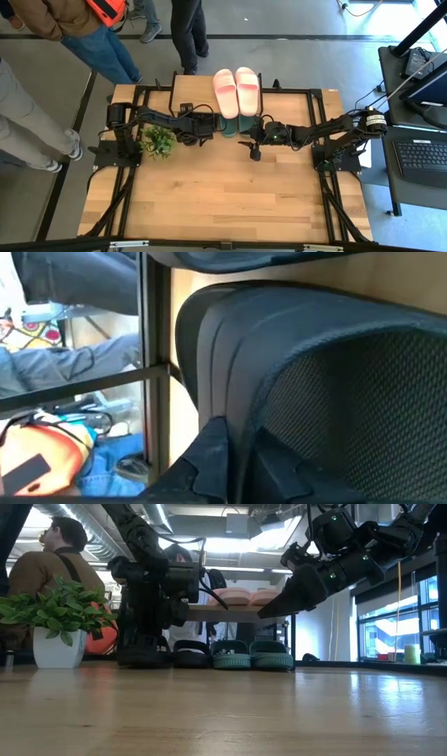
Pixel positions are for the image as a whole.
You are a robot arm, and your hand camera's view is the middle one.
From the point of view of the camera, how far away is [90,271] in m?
0.946

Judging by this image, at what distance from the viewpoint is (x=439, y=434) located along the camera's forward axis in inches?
4.09

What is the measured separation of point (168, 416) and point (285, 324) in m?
0.221

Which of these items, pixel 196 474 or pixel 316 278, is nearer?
pixel 196 474

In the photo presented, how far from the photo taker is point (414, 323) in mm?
84

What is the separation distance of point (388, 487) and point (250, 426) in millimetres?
64

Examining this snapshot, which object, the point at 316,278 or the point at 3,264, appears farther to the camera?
the point at 3,264

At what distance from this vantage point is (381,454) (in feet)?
0.384

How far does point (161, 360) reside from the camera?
0.940ft

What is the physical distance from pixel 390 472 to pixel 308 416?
3.3 cm

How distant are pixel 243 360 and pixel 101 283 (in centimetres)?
97.4

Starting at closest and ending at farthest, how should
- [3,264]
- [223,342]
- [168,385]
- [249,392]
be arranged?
1. [249,392]
2. [223,342]
3. [168,385]
4. [3,264]

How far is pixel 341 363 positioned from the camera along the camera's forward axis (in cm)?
11.9

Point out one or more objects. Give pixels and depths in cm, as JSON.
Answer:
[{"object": "black rubber slides", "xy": [362, 393], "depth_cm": 11.6}]

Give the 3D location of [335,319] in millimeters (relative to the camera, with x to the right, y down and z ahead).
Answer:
(29, -16, 89)

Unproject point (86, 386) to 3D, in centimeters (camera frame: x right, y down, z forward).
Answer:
(-11.9, 0.7, 27.8)

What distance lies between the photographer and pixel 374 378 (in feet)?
0.368

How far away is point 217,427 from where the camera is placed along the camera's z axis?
0.309ft
